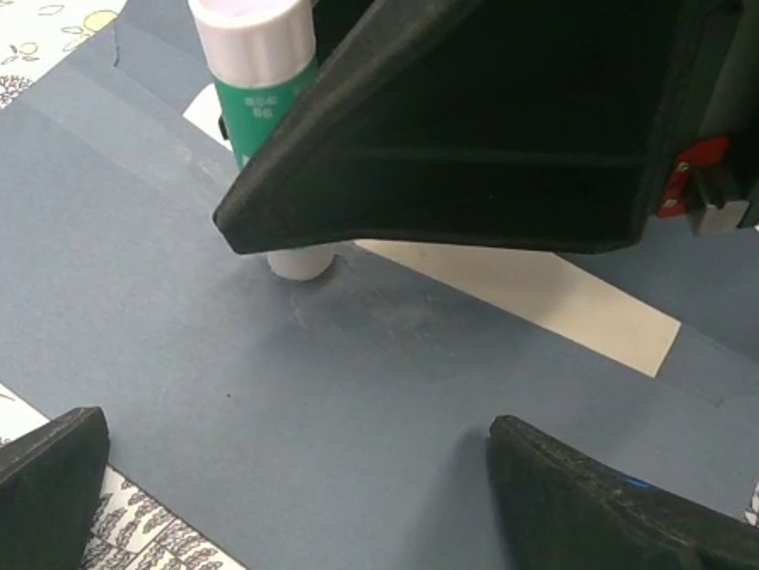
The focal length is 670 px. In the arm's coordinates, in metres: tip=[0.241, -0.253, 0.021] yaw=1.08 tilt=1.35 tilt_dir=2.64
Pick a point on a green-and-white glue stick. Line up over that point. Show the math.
Green-and-white glue stick: pixel (249, 0)
Spot straight below the gripper: (295, 435)
Error right in the picture ≈ -0.011 m
Error up in the picture ≈ 0.048 m
Picture right, in the arm's axes = (cos(yaw), sin(yaw)) = (cos(1.08), sin(1.08)) = (0.471, 0.882)
Picture up, in the arm's axes = (-sin(yaw), cos(yaw)) = (-0.882, 0.471)
Move = error right × picture right + error up × picture up = -0.011 × (0.471, 0.882) + 0.048 × (-0.882, 0.471) = (-0.048, 0.013) m
Target = tip + move = (0.241, -0.253) + (-0.048, 0.013) = (0.193, -0.240) m
Length of the move = √((-0.048)² + 0.013²) = 0.050 m
Already lined up (within 0.02 m)? 0.050 ≥ 0.02, so no
